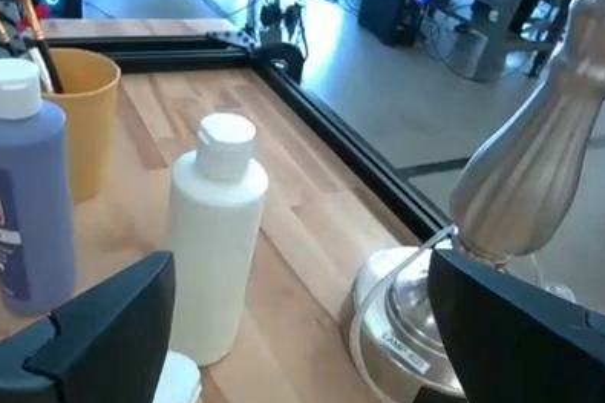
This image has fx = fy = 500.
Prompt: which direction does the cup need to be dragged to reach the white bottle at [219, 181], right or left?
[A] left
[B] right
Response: [B]

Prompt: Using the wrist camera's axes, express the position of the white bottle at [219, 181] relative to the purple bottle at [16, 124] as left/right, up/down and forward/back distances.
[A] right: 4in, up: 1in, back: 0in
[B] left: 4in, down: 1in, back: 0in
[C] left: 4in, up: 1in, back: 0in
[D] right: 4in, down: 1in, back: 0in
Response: [D]

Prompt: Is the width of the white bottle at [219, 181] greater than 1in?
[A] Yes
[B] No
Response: [A]

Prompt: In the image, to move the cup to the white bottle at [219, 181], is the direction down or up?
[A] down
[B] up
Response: [A]

